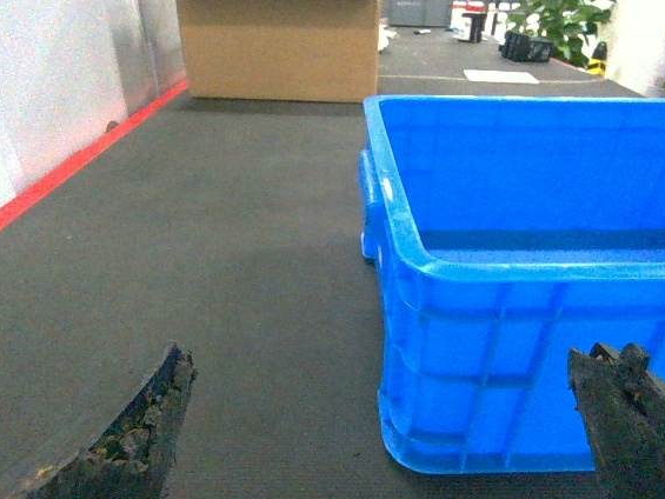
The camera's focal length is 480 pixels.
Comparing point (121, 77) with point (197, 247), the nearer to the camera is point (197, 247).
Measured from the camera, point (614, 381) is 0.088 meters away.
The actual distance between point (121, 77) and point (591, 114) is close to 0.984 meters.
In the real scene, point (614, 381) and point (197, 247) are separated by 0.552 meters, point to point.
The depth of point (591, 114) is 0.511 meters.
